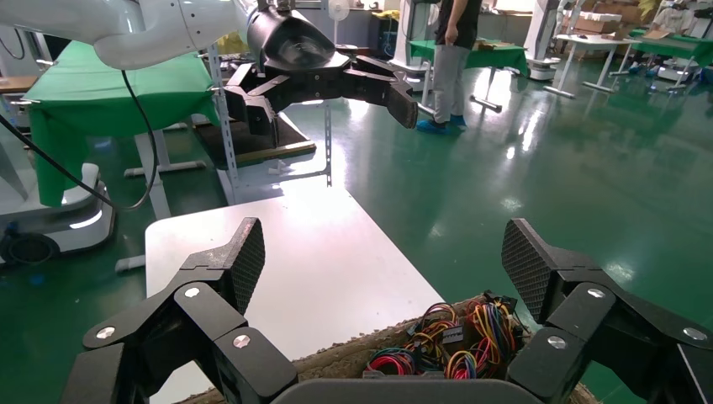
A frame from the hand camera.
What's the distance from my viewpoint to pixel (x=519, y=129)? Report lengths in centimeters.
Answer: 348.7 centimeters
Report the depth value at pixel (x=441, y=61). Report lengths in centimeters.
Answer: 307.5 centimeters
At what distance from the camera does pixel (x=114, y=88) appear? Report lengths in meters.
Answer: 1.239 meters
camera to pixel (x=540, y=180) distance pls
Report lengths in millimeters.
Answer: 2662 millimeters
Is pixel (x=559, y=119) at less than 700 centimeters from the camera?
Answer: yes
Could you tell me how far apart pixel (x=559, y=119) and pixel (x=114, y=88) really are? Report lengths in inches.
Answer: 154.5 inches
